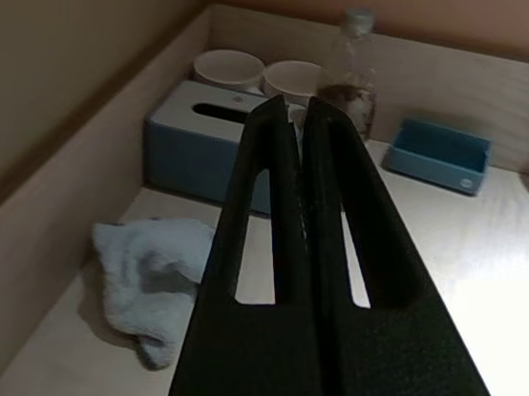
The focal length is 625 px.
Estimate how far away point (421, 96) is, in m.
0.776
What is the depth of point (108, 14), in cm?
56.4
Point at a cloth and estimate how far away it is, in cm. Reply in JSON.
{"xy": [153, 272], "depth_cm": 56.0}
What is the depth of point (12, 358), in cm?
50.9
